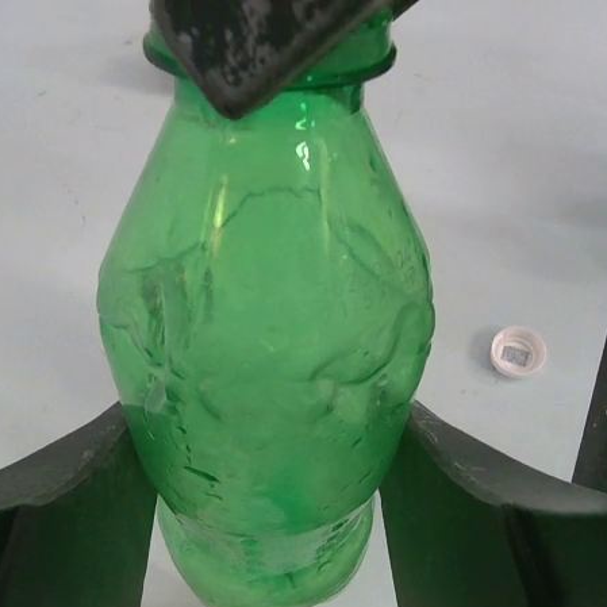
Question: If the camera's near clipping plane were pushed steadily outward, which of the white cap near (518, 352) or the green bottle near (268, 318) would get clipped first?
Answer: the green bottle

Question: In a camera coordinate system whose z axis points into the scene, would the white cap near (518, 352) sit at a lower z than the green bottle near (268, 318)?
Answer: no

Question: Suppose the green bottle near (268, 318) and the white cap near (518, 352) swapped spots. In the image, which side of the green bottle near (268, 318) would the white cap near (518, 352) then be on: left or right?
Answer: left

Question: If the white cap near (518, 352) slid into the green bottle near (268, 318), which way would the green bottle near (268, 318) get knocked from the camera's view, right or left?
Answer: left

